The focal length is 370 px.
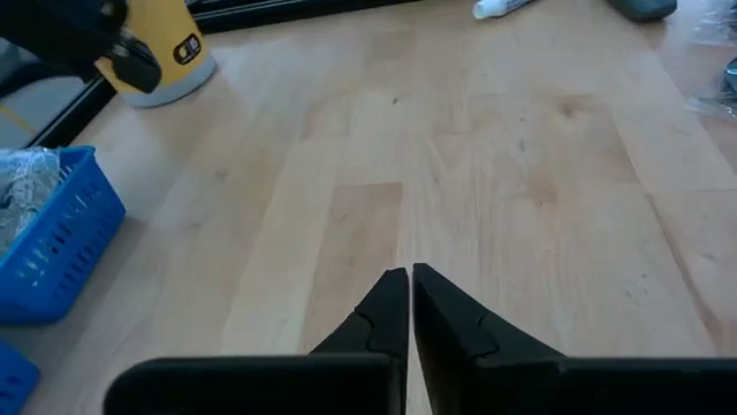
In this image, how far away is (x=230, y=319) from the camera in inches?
8.29

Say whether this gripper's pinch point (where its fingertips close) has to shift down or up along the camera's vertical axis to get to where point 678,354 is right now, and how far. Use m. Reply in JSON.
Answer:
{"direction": "down", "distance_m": 0.041}

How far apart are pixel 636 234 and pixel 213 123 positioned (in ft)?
1.10

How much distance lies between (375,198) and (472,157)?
0.233ft

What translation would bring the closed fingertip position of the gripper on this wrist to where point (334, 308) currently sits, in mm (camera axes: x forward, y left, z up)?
(92, 30, -33)

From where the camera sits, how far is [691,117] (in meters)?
0.23

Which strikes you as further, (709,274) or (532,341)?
(709,274)

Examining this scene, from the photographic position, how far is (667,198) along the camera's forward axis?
202mm

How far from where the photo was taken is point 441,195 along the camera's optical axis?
0.775 ft

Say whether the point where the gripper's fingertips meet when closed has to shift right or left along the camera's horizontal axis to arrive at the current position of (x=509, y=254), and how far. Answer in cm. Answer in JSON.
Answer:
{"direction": "right", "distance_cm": 6.4}

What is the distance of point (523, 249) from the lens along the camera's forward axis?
0.20 m

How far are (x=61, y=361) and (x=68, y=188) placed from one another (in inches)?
4.12

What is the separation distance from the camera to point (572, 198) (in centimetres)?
21.4

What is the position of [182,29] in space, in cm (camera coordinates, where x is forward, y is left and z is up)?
(36.5, 18.7, 18.0)

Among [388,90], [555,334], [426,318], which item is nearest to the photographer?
[426,318]

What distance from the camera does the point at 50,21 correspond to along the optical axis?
183 mm

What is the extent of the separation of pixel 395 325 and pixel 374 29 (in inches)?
15.40

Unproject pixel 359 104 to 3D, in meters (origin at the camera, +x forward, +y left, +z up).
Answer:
(0.316, 0.010, 0.091)

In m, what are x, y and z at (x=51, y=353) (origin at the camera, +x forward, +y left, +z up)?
(0.221, 0.192, -0.085)

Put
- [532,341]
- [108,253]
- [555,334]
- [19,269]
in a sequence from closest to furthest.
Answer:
[532,341] → [555,334] → [19,269] → [108,253]

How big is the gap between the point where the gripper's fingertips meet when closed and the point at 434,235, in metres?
0.11

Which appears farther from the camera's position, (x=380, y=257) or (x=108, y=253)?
(x=108, y=253)

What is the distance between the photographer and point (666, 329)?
163 mm

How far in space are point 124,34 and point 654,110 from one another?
1.216 feet

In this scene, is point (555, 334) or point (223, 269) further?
point (223, 269)

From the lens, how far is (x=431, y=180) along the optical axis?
24.6 centimetres

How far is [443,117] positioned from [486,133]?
3.7 cm
